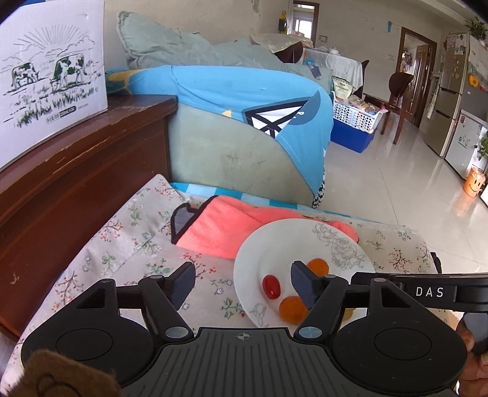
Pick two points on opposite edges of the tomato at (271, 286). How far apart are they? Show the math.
Actual size ~ 2.9 cm
Opposite edges: (271, 274), (271, 299)
Size in pixels = 299 - 274 = 25 px
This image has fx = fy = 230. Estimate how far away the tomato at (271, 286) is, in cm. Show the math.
Depth = focal length * actual size / size in pixels = 230 * 2.9 / 25 = 26.7 cm
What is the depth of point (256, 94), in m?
0.345
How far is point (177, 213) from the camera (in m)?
0.383
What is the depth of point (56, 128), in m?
0.213
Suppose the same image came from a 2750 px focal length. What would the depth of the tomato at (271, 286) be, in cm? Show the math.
Depth = focal length * actual size / size in pixels = 2750 * 2.9 / 25 = 319.0 cm
